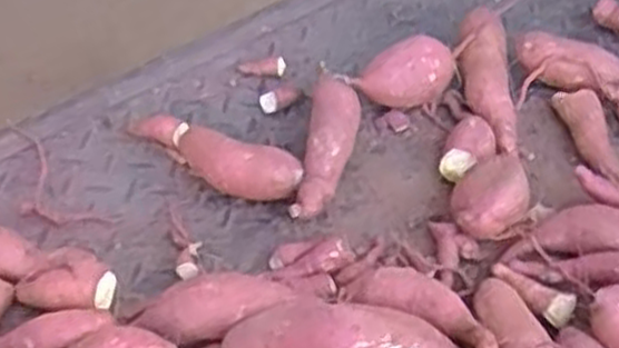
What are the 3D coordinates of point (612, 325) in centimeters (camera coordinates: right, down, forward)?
(20.9, 10.4, 60.4)

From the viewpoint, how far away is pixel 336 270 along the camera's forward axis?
704 millimetres

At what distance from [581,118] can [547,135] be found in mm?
40

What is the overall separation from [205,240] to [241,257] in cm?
4.4

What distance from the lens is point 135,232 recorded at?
0.771 m

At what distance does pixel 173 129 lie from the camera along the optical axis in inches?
32.17

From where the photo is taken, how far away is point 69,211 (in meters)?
0.785

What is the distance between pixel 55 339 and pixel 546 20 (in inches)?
24.28

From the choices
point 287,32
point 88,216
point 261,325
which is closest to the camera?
point 261,325

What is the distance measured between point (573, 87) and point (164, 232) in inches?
15.98

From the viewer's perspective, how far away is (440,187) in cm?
77.7

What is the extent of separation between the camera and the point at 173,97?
2.928 ft

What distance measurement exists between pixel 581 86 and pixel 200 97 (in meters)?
0.374

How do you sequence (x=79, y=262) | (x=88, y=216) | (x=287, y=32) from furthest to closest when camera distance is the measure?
(x=287, y=32) > (x=88, y=216) > (x=79, y=262)

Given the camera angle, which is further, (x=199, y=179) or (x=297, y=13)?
(x=297, y=13)

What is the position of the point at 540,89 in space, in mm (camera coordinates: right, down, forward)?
(223, -82, 841)

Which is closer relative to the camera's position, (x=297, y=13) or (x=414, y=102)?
(x=414, y=102)

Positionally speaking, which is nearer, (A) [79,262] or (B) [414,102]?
(A) [79,262]

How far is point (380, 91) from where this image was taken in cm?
83.5

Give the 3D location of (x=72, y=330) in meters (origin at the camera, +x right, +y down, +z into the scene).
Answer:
(-0.172, 0.114, 0.646)

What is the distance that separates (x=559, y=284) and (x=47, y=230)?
0.436 m

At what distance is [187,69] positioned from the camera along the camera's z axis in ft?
3.068

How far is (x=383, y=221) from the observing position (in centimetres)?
75.6
